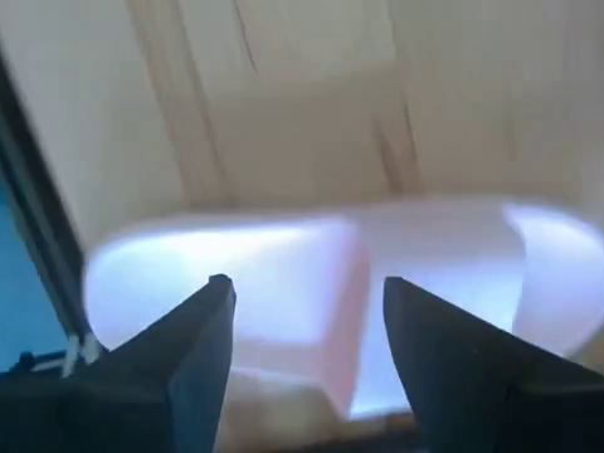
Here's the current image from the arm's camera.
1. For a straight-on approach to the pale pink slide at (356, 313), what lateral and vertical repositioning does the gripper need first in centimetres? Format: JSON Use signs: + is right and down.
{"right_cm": 2.3, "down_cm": 4.3}
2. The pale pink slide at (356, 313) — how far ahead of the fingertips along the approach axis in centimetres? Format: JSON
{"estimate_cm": 5.8}
